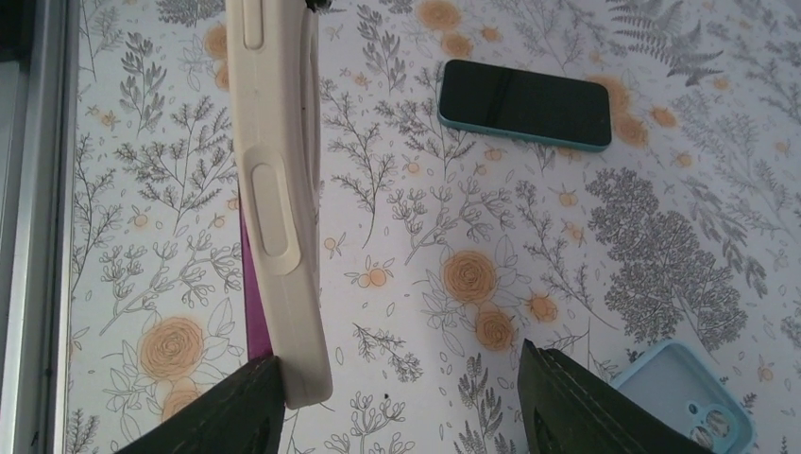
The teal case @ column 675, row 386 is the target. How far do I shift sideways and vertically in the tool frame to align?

Right 18.0 centimetres and down 14.0 centimetres

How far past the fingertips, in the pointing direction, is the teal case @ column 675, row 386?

13.4 centimetres

